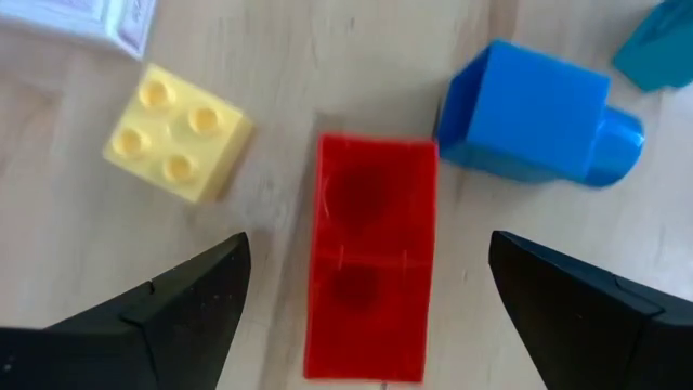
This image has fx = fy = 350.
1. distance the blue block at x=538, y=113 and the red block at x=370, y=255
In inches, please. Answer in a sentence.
A string stretched from the blue block at x=538, y=113 to the red block at x=370, y=255 would measure 2.5 inches.
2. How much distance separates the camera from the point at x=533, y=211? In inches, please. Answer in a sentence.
The estimated depth of the point at x=533, y=211 from the camera is 5.2 inches.
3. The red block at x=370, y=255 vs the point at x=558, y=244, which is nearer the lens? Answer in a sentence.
Depth-wise, of the red block at x=370, y=255 and the point at x=558, y=244, the nearer is the red block at x=370, y=255.
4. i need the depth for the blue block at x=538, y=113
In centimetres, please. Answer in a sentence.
Measured from the camera, the blue block at x=538, y=113 is 10.0 centimetres away.
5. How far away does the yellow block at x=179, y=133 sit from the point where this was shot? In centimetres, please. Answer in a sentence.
The range from the camera to the yellow block at x=179, y=133 is 10.5 centimetres.
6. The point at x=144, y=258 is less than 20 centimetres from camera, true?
Yes.
